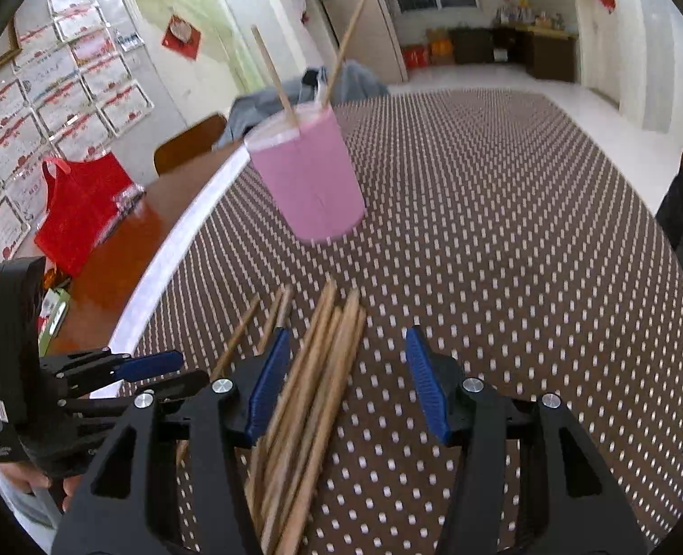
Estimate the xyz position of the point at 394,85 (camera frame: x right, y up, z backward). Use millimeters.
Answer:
(639, 2312, -2747)

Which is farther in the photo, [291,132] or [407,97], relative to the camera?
[407,97]

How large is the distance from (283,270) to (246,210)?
15.1 centimetres

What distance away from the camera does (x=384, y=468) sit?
0.14 m

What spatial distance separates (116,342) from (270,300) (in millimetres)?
253

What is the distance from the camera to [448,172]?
0.921ft

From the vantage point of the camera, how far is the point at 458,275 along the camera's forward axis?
202mm

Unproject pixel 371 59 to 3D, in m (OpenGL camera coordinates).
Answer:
(0.356, 2.615, -2.587)

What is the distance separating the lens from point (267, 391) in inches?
3.46

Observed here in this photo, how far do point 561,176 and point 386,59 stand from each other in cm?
342.2

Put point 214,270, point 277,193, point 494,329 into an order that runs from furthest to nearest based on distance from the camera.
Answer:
1. point 214,270
2. point 277,193
3. point 494,329

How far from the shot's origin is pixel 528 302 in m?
0.17

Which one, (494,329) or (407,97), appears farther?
(407,97)

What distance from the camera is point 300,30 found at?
1.53 metres

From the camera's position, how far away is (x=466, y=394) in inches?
2.84

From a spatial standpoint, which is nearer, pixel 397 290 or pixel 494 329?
pixel 494 329

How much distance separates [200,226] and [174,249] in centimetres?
5.5

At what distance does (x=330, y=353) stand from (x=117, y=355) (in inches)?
6.79

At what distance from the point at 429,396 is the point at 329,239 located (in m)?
0.20

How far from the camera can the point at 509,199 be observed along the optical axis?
0.23 m

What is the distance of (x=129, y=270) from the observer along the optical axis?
393mm

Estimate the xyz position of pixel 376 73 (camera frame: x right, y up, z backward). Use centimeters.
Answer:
(42.6, 250.2, -273.1)

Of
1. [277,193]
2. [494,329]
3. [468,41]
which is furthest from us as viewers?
[468,41]
